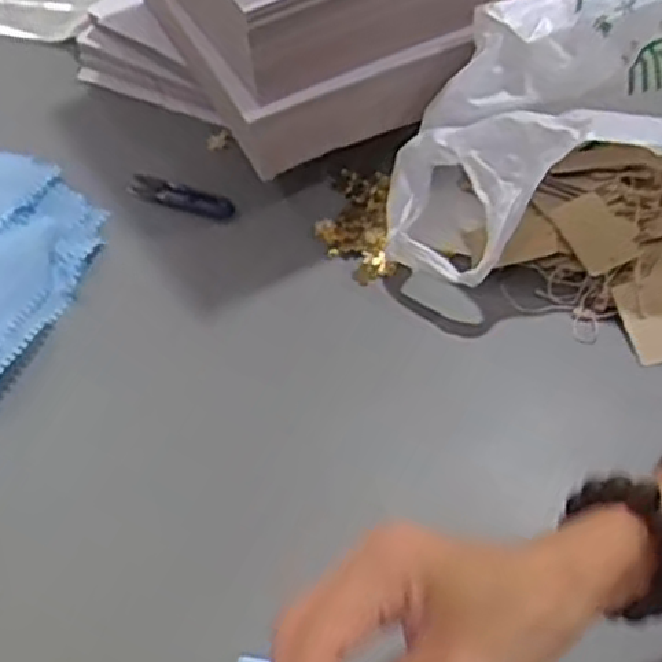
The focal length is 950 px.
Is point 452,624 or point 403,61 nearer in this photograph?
point 452,624

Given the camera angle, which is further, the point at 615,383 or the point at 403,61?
the point at 403,61

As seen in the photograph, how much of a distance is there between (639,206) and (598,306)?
0.093m

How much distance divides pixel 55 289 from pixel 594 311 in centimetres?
40.2

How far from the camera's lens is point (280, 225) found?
759 millimetres

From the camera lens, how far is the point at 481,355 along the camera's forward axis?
0.671 m

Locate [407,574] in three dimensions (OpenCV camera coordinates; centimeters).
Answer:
(2.8, 9.1, 34.9)

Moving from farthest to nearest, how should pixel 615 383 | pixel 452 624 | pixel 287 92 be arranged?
pixel 287 92 > pixel 615 383 > pixel 452 624

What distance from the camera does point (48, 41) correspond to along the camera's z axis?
952mm

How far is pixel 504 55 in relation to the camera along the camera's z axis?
2.311ft

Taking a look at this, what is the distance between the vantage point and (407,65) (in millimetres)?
745

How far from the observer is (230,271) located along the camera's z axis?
744 mm

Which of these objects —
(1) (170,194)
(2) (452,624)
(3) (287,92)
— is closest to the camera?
(2) (452,624)

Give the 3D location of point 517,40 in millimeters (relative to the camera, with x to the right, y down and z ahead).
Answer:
(136, -211, 697)

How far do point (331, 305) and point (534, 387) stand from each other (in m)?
0.162

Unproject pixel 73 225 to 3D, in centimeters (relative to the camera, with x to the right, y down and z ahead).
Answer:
(-20.5, -8.3, 78.4)

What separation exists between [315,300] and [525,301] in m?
0.155

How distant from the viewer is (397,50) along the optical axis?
0.744 m

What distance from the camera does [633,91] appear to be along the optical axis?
0.717 metres

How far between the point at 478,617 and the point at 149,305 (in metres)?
0.447

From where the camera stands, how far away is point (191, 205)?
2.601 ft

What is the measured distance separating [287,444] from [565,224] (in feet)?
0.869

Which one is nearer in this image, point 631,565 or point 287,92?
point 631,565
